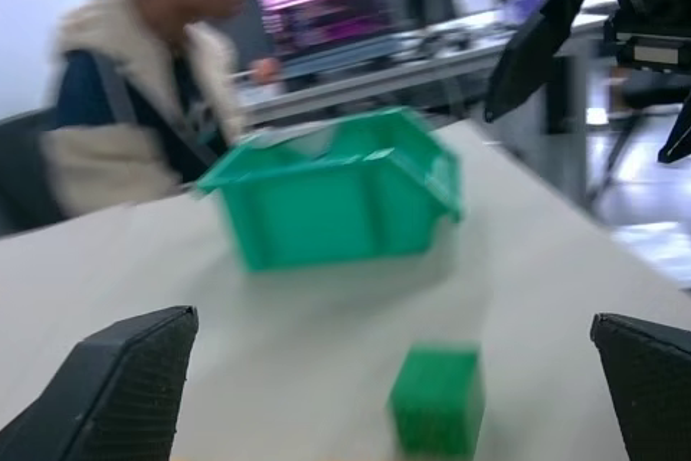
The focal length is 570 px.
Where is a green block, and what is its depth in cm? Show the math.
Location: (436, 396)
Endpoints: (433, 455), (440, 348)
Span in pixels = sqrt((440 - 433)**2 + (455 - 348)**2) = 107 px
Actual span ~ 4.6 cm
Distance = focal length * actual span / span in pixels = 570 * 4.6 / 107 = 24.5 cm
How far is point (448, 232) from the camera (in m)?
0.447
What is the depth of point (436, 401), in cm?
22.4
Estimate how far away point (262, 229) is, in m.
0.421
